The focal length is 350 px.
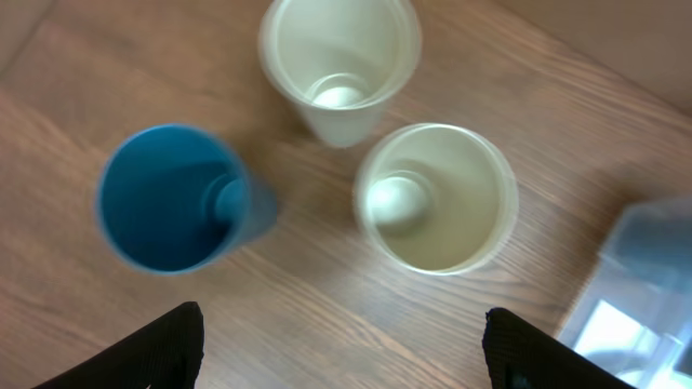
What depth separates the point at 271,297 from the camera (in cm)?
36.8

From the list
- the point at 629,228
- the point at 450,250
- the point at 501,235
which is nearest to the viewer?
the point at 501,235

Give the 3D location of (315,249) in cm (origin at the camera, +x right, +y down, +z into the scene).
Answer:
(-3.4, 5.6, 37.3)

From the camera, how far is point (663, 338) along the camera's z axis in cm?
36.7

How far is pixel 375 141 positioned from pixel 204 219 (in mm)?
195

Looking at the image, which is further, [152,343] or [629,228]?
[629,228]

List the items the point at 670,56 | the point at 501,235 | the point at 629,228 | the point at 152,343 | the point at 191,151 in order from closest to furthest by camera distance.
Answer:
the point at 152,343, the point at 501,235, the point at 191,151, the point at 670,56, the point at 629,228

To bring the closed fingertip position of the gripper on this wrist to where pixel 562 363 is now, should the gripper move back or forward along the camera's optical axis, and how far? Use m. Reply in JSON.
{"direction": "back", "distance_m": 0.031}

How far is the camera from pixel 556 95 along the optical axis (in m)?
0.389

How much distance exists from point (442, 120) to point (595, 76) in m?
0.182

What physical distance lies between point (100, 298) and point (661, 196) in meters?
0.616

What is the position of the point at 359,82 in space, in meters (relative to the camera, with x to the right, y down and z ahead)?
(0.013, -0.120, 0.373)

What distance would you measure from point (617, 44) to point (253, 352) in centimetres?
49.0

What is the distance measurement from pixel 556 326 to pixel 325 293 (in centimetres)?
24.8

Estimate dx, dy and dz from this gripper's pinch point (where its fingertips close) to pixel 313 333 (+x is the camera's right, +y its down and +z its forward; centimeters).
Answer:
(-3.5, 11.0, 27.1)

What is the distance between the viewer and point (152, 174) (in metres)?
0.256

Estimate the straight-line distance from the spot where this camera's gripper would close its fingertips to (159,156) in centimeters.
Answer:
21.1

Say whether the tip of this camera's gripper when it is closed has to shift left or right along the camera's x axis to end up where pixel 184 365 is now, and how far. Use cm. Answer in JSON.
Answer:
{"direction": "left", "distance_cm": 3.8}

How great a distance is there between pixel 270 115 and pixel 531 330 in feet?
1.149

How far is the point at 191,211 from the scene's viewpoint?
1.067ft

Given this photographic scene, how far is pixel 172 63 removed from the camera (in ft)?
1.264

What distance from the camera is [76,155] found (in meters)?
0.376

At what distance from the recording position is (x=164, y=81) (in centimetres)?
38.4

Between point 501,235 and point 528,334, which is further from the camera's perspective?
point 501,235

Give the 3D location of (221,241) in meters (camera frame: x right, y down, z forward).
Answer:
(-0.131, 0.047, 0.363)

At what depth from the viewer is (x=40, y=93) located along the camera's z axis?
0.381m

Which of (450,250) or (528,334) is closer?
(528,334)
